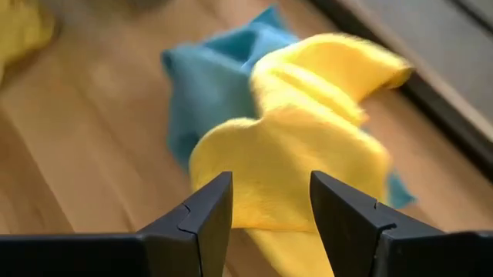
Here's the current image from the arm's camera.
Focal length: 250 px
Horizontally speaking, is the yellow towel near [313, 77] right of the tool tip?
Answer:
Yes.
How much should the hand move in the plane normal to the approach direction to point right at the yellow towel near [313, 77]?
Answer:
The gripper should go 3.8 centimetres to the right and 3.2 centimetres up.
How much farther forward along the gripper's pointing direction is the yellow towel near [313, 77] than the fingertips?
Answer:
About 10.3 centimetres, forward only.
